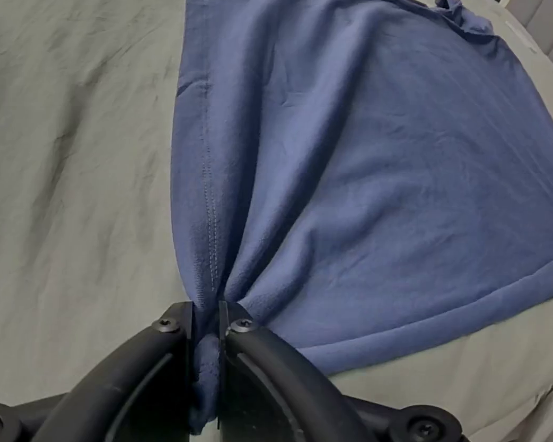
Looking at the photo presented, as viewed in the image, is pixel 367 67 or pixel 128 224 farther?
pixel 367 67

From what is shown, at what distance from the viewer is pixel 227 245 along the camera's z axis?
6.02 inches

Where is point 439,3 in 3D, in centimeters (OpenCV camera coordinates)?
(34.8, -39.0, 43.8)

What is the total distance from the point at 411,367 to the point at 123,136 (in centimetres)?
23.0

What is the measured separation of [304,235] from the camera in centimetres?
16.9

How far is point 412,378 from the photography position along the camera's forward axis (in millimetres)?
165

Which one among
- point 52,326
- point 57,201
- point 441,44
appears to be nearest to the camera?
point 52,326

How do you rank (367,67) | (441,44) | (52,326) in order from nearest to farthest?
1. (52,326)
2. (367,67)
3. (441,44)

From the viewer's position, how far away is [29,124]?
0.143 meters

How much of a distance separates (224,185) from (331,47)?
0.608 feet

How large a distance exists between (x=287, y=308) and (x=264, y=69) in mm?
172

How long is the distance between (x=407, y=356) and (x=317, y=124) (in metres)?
0.162

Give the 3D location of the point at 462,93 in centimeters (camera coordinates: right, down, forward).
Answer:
(22.8, -13.5, 29.9)

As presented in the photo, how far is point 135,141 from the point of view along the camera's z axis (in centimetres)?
16.5

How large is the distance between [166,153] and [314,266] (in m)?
0.108

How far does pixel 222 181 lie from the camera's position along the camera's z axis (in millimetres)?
164

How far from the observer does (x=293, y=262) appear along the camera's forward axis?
161 millimetres

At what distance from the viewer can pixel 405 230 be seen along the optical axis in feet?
0.645

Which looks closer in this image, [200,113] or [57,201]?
[57,201]

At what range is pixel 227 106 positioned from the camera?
0.608 feet

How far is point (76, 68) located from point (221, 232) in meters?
0.169

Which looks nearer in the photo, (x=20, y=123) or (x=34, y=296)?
(x=34, y=296)

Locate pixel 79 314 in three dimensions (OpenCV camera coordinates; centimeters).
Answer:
(-9.3, 5.0, 12.3)
